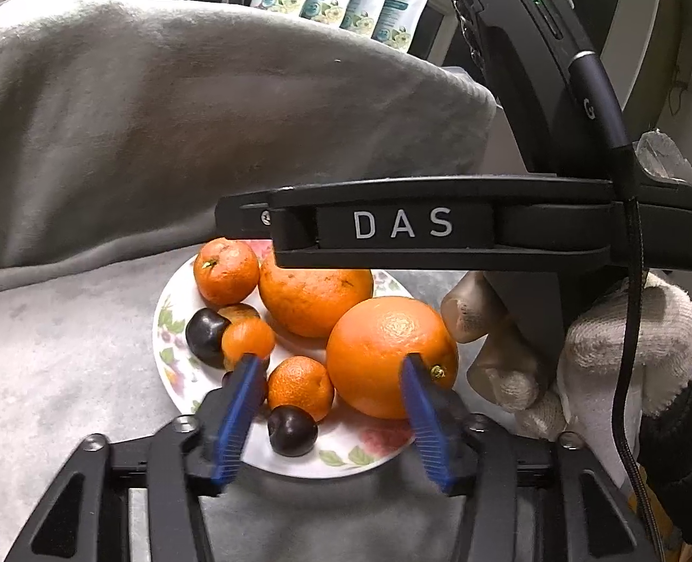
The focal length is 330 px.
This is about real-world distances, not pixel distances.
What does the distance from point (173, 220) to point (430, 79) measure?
0.28 metres

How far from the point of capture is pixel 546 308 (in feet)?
0.28

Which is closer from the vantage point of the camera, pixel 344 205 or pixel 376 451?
pixel 344 205

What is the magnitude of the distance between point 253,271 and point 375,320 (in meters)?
0.08

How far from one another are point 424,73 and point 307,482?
35.4cm

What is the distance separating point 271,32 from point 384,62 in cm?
11.1

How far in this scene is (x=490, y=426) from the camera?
0.08 m

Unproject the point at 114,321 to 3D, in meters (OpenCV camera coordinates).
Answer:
(-0.153, 0.028, 0.177)

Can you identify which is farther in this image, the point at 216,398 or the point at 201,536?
the point at 216,398

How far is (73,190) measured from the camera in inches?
6.36

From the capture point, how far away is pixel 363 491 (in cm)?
15.2

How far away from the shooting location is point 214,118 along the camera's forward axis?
7.81 inches

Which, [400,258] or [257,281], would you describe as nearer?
[400,258]

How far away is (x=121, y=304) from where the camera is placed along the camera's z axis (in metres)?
0.19

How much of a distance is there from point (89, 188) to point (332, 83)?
0.21 meters

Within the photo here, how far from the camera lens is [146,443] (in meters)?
0.07

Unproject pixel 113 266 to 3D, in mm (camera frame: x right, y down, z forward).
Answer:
(-180, -11, 209)

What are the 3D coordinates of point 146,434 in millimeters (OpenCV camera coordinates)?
(-105, 83, 137)

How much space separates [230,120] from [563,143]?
0.22 meters

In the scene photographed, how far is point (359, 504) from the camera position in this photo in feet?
0.48

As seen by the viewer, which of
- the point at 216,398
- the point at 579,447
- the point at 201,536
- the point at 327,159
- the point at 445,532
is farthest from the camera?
the point at 327,159

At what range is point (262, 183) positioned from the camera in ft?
0.89

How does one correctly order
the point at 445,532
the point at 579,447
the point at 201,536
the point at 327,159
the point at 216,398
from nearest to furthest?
1. the point at 201,536
2. the point at 579,447
3. the point at 216,398
4. the point at 445,532
5. the point at 327,159
